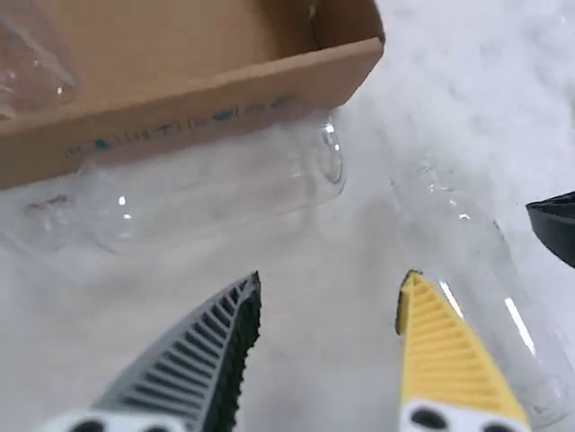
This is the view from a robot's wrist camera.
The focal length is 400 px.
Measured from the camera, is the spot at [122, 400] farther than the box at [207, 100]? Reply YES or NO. NO
